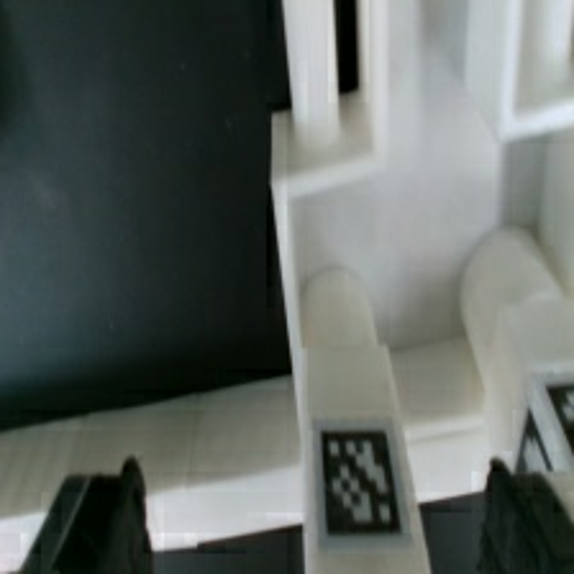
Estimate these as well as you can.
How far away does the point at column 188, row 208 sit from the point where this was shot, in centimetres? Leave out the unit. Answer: 15
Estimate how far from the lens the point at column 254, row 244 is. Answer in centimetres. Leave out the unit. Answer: 16
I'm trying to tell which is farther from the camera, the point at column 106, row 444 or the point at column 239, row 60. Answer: point at column 106, row 444
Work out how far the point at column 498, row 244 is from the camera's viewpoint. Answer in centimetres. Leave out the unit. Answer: 15
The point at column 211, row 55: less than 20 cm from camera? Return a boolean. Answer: true
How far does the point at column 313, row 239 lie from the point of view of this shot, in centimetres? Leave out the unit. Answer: 16
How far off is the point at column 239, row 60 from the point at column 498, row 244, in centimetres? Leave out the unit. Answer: 10
